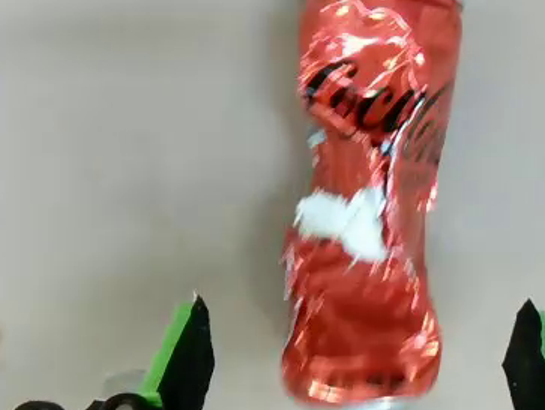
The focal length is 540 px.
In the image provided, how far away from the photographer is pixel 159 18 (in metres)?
0.173

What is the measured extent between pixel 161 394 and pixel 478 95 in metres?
0.157

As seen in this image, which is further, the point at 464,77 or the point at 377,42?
the point at 464,77

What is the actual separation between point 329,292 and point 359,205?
2.7 centimetres

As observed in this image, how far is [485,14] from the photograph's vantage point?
19.1 centimetres

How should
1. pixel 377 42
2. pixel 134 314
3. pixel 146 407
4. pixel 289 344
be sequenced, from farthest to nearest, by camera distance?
pixel 134 314, pixel 289 344, pixel 377 42, pixel 146 407

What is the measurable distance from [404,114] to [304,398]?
3.51 inches

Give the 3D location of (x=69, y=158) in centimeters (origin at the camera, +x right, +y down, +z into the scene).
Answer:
(-6.9, -1.5, 17.5)

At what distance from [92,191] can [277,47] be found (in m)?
0.080

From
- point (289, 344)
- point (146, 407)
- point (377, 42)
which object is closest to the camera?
point (146, 407)

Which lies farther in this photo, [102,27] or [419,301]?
[102,27]

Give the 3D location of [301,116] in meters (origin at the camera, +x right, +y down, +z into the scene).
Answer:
(0.010, -0.030, 0.185)

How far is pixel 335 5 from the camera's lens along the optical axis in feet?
0.473

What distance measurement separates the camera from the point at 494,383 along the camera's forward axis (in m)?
0.216

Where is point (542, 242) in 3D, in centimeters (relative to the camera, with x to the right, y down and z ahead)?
(11.3, 1.7, 20.9)

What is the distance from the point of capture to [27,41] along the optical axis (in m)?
0.167

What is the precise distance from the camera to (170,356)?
120mm

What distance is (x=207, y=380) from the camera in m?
0.138

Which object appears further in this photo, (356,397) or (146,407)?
(356,397)

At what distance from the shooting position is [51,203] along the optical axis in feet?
0.578

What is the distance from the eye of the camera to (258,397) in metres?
0.198

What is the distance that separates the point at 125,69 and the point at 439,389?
0.174 m
